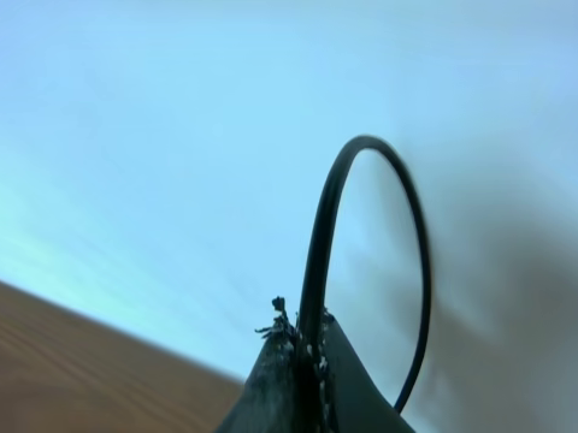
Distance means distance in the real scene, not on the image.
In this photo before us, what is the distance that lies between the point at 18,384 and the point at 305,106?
44.1 centimetres

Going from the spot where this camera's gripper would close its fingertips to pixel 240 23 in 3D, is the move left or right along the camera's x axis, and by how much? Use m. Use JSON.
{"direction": "left", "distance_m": 0.020}

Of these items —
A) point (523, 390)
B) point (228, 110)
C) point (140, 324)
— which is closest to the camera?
point (228, 110)

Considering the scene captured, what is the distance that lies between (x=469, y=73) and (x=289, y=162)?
81 millimetres

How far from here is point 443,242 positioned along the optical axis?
175 millimetres

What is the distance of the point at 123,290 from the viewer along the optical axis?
338 mm

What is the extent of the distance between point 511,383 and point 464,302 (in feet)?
0.236

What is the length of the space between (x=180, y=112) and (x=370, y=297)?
0.141 meters

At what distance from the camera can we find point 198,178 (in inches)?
8.25

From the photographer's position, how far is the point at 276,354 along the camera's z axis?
82 millimetres

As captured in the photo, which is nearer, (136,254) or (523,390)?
(523,390)

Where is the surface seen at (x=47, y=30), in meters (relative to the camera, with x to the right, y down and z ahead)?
(-0.116, -0.089, 0.187)

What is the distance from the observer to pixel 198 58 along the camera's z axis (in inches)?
6.47

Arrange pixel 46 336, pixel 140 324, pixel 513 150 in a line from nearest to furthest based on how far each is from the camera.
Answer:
pixel 513 150 < pixel 140 324 < pixel 46 336

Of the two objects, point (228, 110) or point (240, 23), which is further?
point (228, 110)

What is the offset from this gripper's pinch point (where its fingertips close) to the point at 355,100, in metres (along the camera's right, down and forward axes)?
(0.024, -0.079, 0.054)

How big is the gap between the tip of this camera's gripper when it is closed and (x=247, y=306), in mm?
181

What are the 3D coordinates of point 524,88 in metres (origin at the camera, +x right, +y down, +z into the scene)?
(0.077, -0.042, 0.125)

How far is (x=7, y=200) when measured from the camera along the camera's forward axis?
1.044ft

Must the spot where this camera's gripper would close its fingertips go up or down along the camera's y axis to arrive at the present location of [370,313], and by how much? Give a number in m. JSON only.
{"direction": "down", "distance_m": 0.022}

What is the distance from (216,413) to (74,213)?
228 millimetres

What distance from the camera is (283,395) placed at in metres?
0.067

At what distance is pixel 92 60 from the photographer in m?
0.188

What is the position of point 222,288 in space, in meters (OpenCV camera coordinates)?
(-0.046, 0.049, 0.270)

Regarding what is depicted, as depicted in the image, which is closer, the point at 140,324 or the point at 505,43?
the point at 505,43

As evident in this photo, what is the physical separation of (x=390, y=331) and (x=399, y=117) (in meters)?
0.135

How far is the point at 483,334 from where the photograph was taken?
200mm
